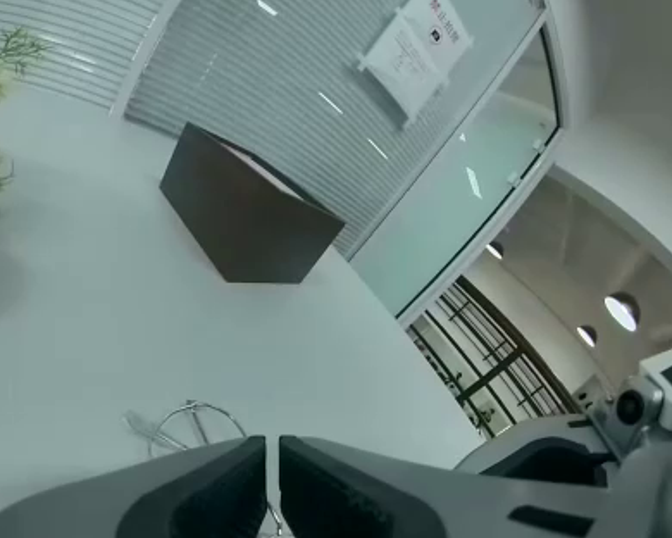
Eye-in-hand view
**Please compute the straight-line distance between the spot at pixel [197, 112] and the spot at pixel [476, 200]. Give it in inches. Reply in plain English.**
In the real scene, the spot at pixel [197, 112] and the spot at pixel [476, 200] are separated by 67.2 inches, point to point.

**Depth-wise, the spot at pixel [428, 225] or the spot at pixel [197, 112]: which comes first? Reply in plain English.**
Looking at the spot at pixel [428, 225] and the spot at pixel [197, 112], the camera sits closer to the spot at pixel [197, 112].

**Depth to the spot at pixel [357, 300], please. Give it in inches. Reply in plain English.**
The camera sees the spot at pixel [357, 300] at a depth of 17.2 inches.

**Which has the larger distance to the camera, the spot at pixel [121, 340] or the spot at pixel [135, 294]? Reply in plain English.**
Seen from the camera, of the spot at pixel [121, 340] and the spot at pixel [135, 294] the further one is the spot at pixel [135, 294].

